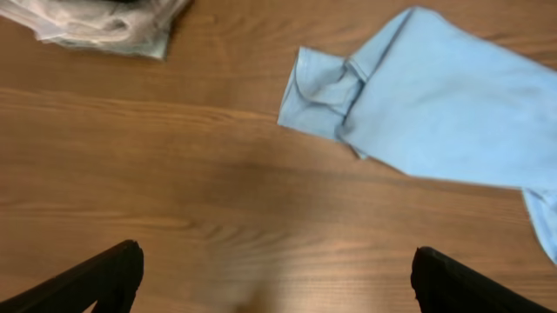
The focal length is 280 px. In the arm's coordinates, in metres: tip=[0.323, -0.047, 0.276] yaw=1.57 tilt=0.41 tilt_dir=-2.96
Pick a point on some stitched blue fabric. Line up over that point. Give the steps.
Stitched blue fabric: pixel (436, 101)
Spot straight below the gripper: (295, 172)
Offset right in the picture: about 0.173 m
Offset up in the picture: about 0.092 m
Picture right, in the arm's axes = (cos(yaw), sin(yaw)) = (cos(1.57), sin(1.57)) = (0.001, 1.000)
Picture up, in the arm's axes = (-sin(yaw), cos(yaw)) = (-1.000, 0.001)
Move = offset right * picture right + offset up * picture up = 0.173 * (0.001, 1.000) + 0.092 * (-1.000, 0.001) = (-0.092, 0.173) m
Target = tip + move = (0.323, -0.047) + (-0.092, 0.173) = (0.231, 0.126) m
Length of the move = sqrt((-0.092)^2 + 0.173^2) = 0.196 m
Lined up before the move (within 0.02 m)? 0.196 >= 0.02, so no
